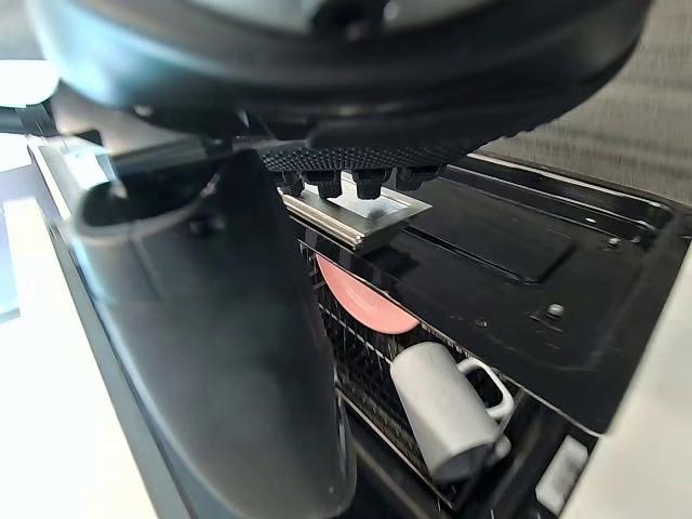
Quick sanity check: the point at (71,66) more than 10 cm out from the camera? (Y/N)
N
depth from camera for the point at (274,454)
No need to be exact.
6 cm
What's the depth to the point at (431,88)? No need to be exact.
5 cm
